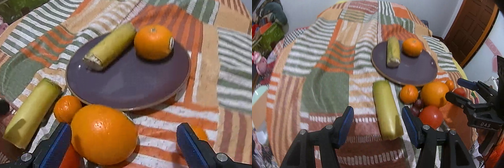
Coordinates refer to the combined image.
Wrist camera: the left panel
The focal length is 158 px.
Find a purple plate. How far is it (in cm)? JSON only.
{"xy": [128, 82], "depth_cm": 22.7}
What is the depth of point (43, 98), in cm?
19.3
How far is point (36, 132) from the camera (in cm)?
18.2
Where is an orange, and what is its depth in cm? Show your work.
Location: (153, 41)
Edges: (133, 42), (174, 42)
Apparent size = 174 - 133 = 41 px
Real size ≈ 6.3 cm
Distance from the camera = focal length · real size / apparent size = 158 · 6.3 / 41 = 24.3 cm
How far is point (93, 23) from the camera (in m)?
0.323
